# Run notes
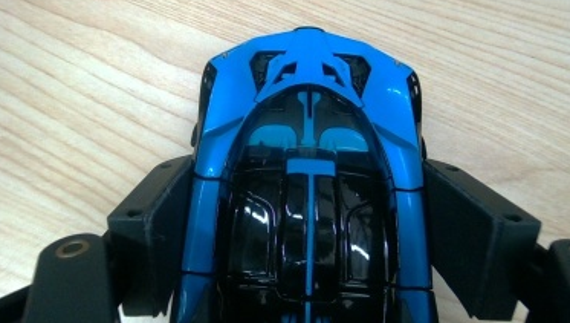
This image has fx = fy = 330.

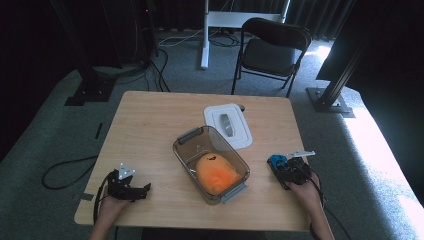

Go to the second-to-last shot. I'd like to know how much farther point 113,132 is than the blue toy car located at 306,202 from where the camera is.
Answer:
~4.4 cm
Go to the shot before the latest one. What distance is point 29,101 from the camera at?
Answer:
~12.5 cm
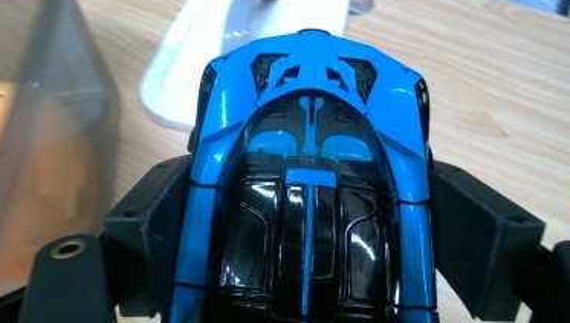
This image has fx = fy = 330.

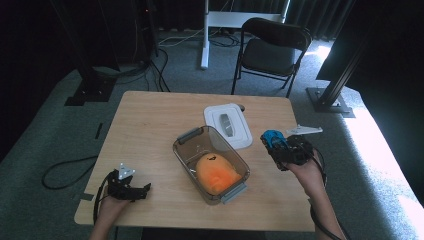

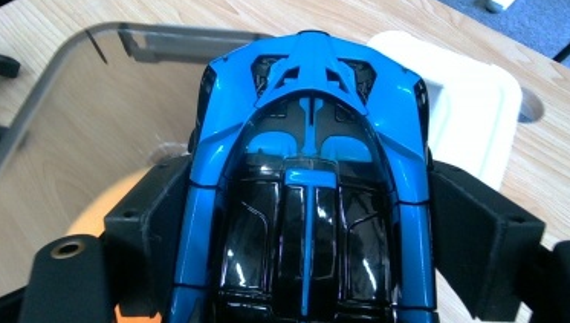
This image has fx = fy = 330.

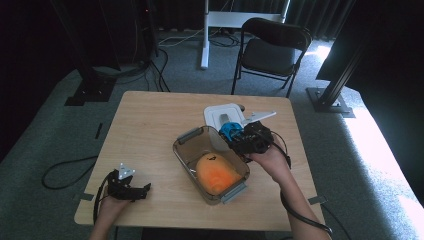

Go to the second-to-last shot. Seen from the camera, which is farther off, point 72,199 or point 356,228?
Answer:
point 72,199
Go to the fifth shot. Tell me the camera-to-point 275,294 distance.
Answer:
~7.1 cm
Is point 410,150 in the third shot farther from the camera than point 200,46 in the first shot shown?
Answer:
no
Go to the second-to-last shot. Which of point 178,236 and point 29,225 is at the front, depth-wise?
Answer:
point 178,236
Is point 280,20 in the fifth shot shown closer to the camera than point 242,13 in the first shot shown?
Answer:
no
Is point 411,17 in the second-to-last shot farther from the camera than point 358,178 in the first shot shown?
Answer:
yes
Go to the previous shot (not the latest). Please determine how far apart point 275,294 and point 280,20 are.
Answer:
~39.5 cm
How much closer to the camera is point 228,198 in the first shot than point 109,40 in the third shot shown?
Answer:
26.3 cm
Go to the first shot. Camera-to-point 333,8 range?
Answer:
~14.4 cm
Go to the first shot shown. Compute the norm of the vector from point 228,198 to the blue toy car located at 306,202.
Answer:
~1.9 cm
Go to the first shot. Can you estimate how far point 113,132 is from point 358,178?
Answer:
~9.2 cm
